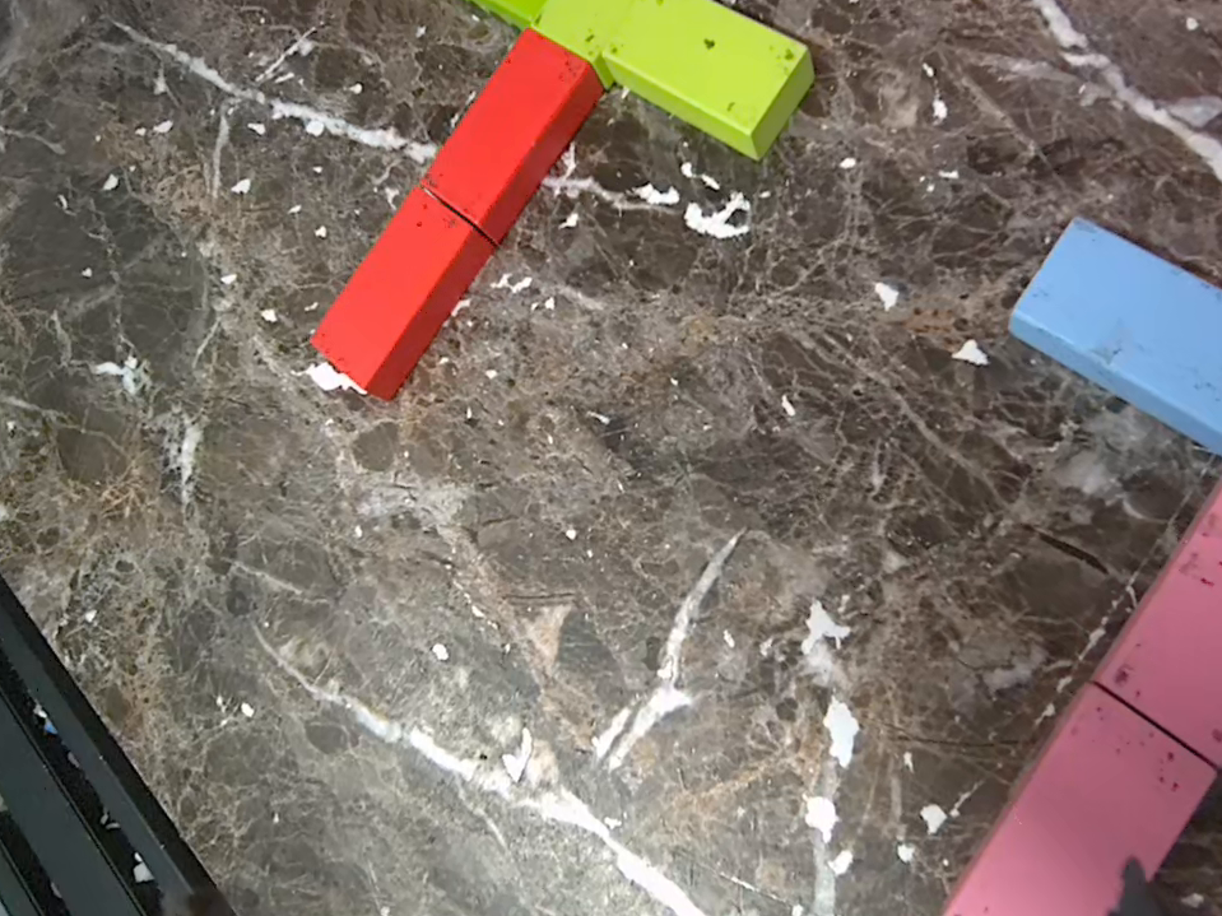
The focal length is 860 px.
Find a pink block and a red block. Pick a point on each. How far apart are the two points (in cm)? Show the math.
Pink block: at (1199, 663), depth ~ 18.8 cm
Red block: at (537, 100), depth ~ 27.8 cm
Offset across the image ~ 21.7 cm
Depth offset = 27.8 - 18.8 = 9.0 cm
Distance = sqrt(offset across the image**2 + depth offset**2) = sqrt(21.7**2 + 9.0**2) = 23.5 cm
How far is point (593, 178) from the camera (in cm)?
28.3
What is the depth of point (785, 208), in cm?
25.8
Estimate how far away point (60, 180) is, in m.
0.362
